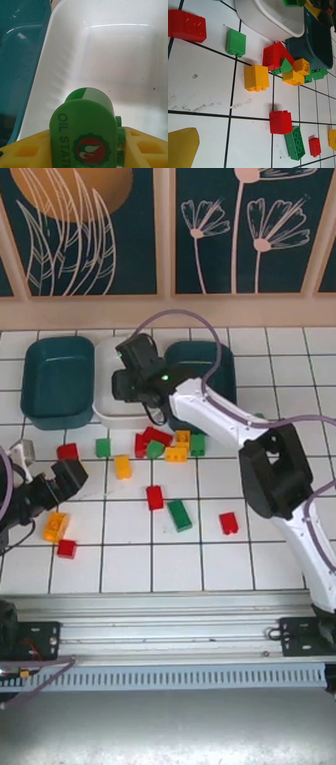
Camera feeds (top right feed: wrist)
Prompt: Looking at the red brick at (281, 122), how wide is it (millimetres)? A rough figure will do.
Response: about 44 mm

Prompt: What's the depth to the long green brick at (296, 143) (millimetres)? A rough figure will do.
Response: about 294 mm

Prompt: If you measured straight from the red brick at (281, 122) to the long green brick at (296, 143) with a ruler, what would you get (millimetres)? A rough figure will do.
Response: about 72 mm

